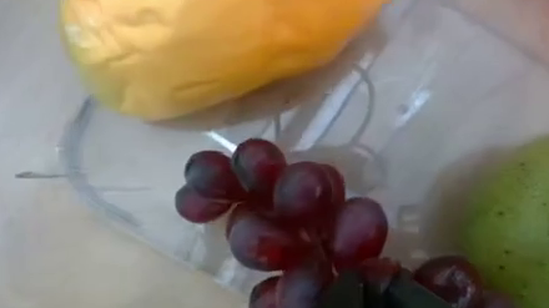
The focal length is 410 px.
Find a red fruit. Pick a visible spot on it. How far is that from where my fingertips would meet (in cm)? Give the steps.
Where the fingertips would meet: at (372, 283), depth ~ 11.0 cm
Red fruit: at (200, 210), depth ~ 14.3 cm
Forward = object depth - fingertip depth = 14.3 - 11.0 = 3.3 cm
Right of the fingertips ~ -5.8 cm
Down from the fingertips ~ -2.0 cm
Distance = sqrt(forward**2 + right**2 + down**2) = sqrt(3.3**2 + (-5.8)**2 + (-2.0)**2) = 7.0 cm
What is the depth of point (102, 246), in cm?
16.8
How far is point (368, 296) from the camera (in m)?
0.10
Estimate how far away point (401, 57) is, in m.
0.17
